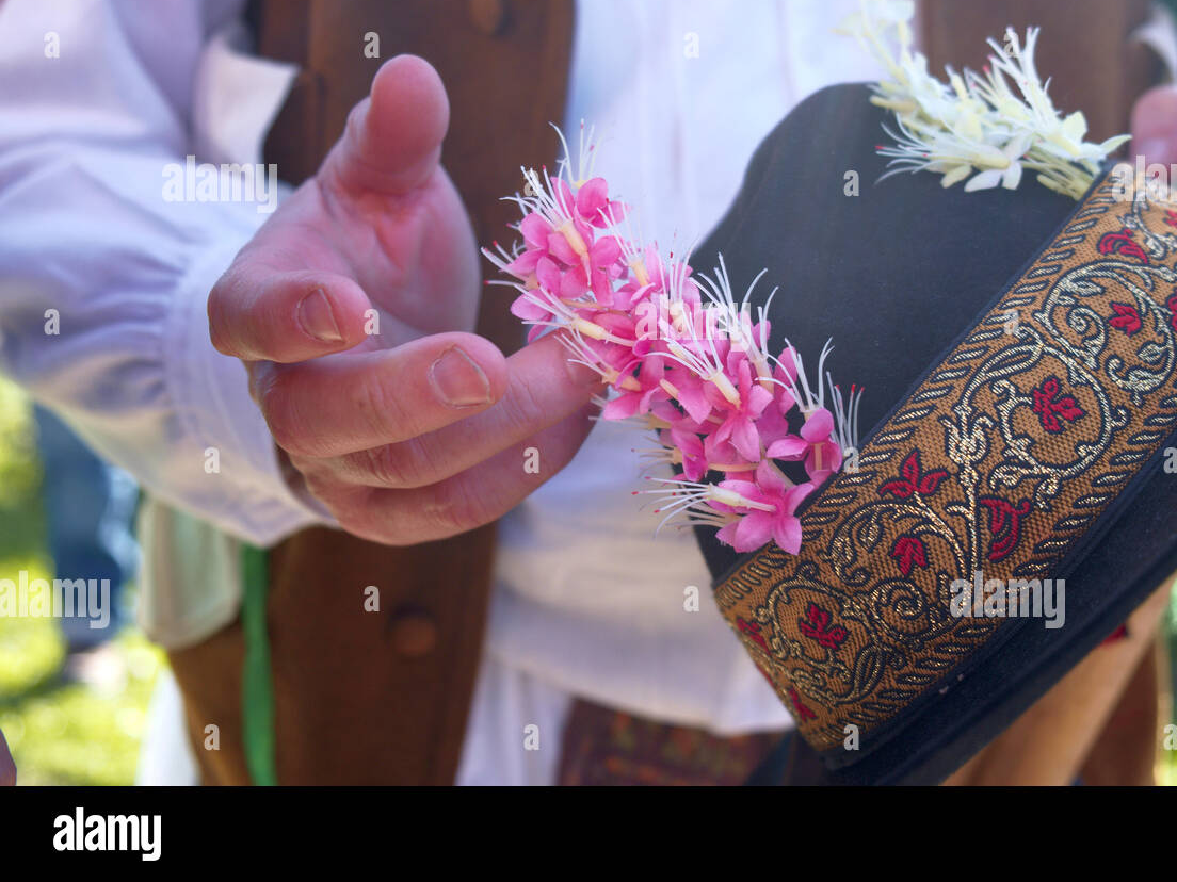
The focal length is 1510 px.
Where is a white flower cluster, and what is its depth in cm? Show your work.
Location: (974, 110)
Endpoints: (844, 32), (1091, 179)
Span in the image = √((1091 - 844)² + (179 - 32)²) = 287 px
True span ≈ 7.1 cm
Depth = focal length · true span / span in the image = 1510 · 7.1 / 287 = 37.4 cm
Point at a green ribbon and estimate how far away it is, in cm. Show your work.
Location: (255, 668)
Endpoints: (247, 543), (261, 784)
Span in the image = √((261 - 247)² + (784 - 543)²) = 241 px
True span ≈ 8.1 cm
Depth = focal length · true span / span in the image = 1510 · 8.1 / 241 = 50.8 cm
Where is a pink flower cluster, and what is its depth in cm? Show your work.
Location: (678, 362)
Endpoints: (526, 170), (800, 539)
Span in the image = √((800 - 526)² + (539 - 170)²) = 460 px
True span ≈ 10.3 cm
Depth = focal length · true span / span in the image = 1510 · 10.3 / 460 = 33.8 cm
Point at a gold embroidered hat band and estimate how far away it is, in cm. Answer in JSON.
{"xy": [998, 464], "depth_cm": 33.4}
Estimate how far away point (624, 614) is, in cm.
50.9
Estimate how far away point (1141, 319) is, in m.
0.347
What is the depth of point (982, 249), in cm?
35.4
